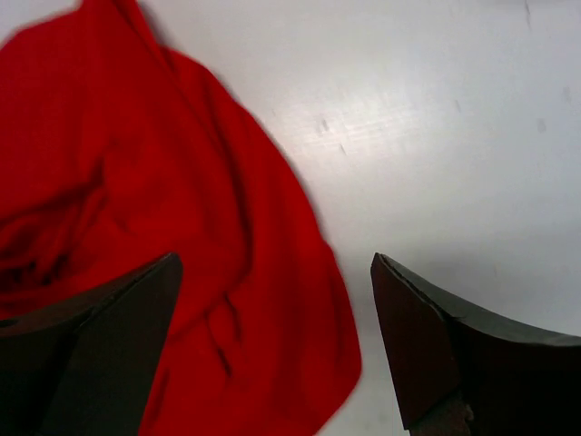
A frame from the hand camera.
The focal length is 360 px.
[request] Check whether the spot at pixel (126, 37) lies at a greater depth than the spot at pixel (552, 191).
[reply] Yes
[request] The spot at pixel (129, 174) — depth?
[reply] 10.8 inches
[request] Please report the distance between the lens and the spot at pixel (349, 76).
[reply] 10.0 inches
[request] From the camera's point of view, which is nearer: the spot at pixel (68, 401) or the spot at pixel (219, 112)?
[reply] The spot at pixel (68, 401)
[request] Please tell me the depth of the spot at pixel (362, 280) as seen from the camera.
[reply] 10.4 inches
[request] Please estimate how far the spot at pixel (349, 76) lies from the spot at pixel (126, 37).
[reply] 6.9 inches
